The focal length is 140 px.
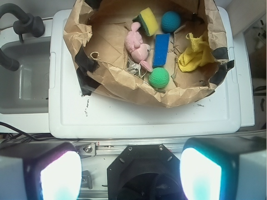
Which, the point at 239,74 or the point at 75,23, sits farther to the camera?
the point at 239,74

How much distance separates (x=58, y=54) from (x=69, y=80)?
0.065 m

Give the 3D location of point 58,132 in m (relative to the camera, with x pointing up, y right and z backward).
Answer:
(-0.064, -0.143, -0.284)

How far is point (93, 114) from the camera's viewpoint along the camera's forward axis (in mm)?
289

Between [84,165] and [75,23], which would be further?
[84,165]

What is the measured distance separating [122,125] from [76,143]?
10.1cm

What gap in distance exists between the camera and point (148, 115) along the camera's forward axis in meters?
0.290

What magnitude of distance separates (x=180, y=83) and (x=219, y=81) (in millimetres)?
99

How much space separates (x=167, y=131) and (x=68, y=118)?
0.211 meters

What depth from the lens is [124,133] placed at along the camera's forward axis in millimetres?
285

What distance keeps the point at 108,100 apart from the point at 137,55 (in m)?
0.111

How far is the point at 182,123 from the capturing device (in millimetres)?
288

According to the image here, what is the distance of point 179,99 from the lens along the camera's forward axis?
0.200 m

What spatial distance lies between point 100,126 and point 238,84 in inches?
12.78

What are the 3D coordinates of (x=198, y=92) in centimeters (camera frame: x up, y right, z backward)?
(1.4, 10.6, -19.9)

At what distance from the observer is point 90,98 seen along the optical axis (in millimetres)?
292

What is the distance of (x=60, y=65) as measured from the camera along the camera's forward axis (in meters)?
0.296

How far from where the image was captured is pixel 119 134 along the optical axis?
0.285m

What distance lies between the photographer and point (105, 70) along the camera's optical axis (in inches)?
7.57

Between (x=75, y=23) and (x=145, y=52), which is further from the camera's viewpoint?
(x=145, y=52)

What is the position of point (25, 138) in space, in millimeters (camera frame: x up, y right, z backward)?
(-79, -218, -282)
